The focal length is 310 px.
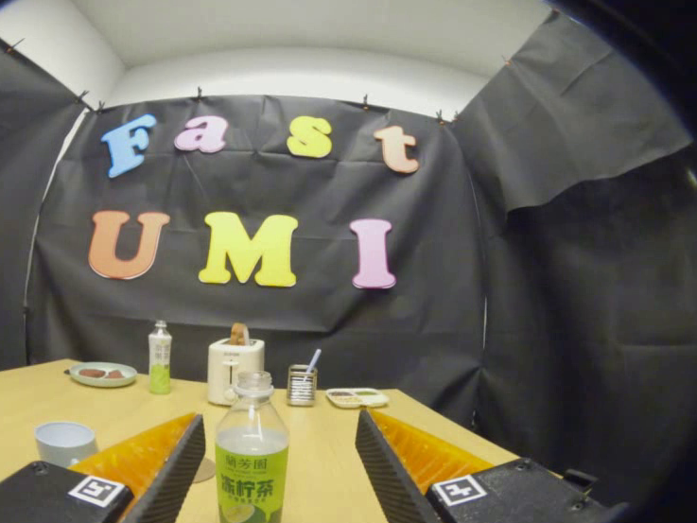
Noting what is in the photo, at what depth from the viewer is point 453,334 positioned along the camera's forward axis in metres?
1.006

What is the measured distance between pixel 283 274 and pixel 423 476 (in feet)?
3.129

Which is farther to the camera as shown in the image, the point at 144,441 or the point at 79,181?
the point at 79,181

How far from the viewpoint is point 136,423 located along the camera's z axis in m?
0.380

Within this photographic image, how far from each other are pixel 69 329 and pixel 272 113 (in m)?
1.322

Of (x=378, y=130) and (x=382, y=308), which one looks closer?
(x=382, y=308)

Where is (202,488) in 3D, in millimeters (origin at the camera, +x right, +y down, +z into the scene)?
(-161, 319, 237)

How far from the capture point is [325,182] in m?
1.127

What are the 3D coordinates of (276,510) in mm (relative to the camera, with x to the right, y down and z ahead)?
(-43, 226, 157)

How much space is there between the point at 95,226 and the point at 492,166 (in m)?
1.549

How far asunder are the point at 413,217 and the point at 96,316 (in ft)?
4.015

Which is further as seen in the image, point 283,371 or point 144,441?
point 283,371

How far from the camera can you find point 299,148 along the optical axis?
3.719 feet

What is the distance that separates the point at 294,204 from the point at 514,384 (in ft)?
3.434

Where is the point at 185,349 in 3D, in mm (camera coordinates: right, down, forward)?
(-512, 319, 833)

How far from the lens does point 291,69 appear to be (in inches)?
53.17

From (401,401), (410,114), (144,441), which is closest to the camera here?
(144,441)

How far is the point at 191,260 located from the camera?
93.2 centimetres

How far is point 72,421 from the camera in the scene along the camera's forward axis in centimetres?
28.8

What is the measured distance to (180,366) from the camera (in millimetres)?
809

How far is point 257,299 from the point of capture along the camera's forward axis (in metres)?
0.955

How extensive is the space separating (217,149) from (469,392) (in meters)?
1.426

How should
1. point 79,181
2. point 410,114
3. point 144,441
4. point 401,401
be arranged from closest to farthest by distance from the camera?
1. point 144,441
2. point 401,401
3. point 79,181
4. point 410,114
